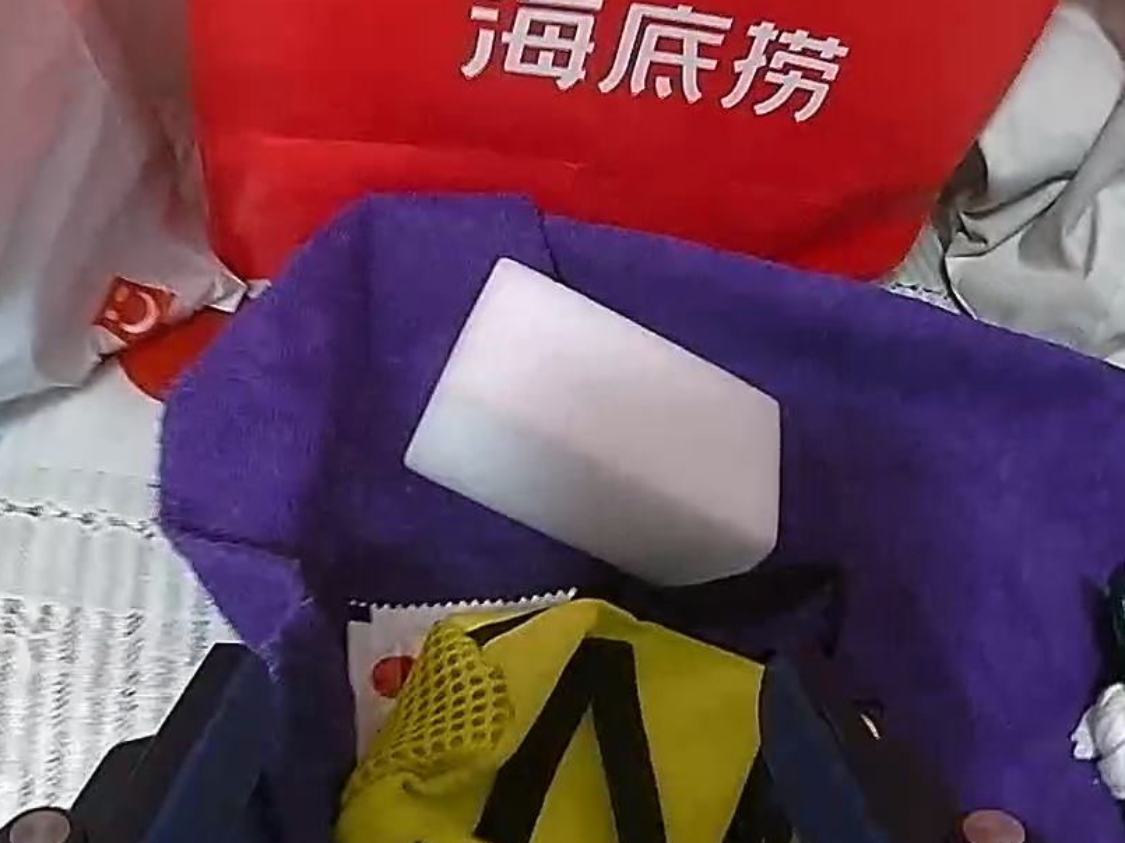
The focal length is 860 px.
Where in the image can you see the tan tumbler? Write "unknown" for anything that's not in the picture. unknown
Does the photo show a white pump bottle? No.
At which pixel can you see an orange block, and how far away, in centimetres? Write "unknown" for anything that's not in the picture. unknown
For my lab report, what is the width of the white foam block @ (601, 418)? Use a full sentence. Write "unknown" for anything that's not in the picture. For the white foam block @ (601, 418), the width is 5.4 cm.
